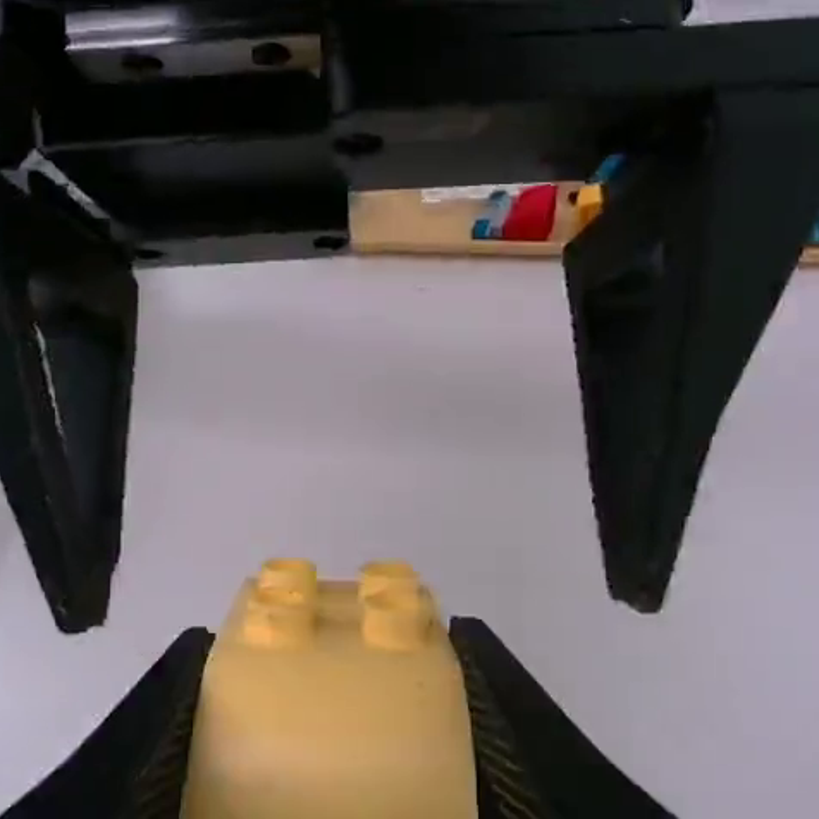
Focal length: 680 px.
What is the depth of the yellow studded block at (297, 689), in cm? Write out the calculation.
Physical size ≈ 3.0 cm
Opposite edges: (202, 689), (463, 689)
Size in the image = 463 − 202 = 261 px
Distance from the camera = focal length × physical size ÷ size in the image = 680 × 3.0 ÷ 261 = 7.8 cm
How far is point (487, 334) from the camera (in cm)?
42.0
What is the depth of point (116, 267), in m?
0.146
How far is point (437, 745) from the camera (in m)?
0.072
